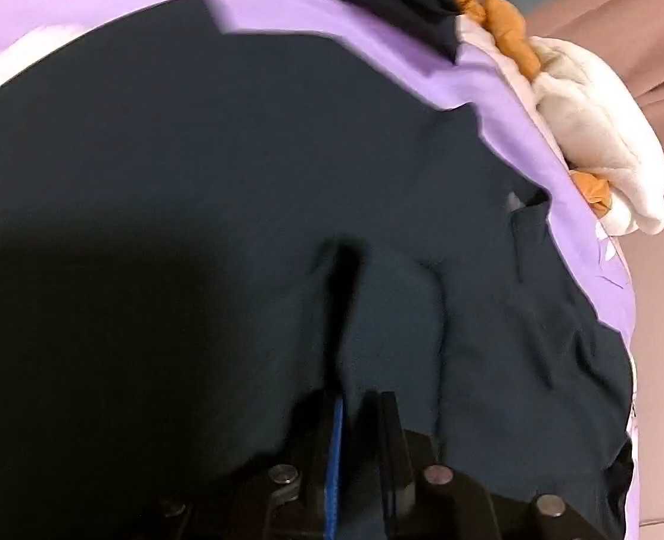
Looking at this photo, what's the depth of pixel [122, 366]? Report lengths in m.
Estimated at 0.096 meters.
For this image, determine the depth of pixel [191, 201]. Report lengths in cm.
That's 12.6 centimeters.
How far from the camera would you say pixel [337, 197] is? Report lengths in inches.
Close to 6.5 inches.
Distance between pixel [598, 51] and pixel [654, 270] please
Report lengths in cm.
78.9 centimeters
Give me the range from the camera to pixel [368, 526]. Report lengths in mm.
Roughly 105 millimeters.
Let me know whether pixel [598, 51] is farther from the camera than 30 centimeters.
yes
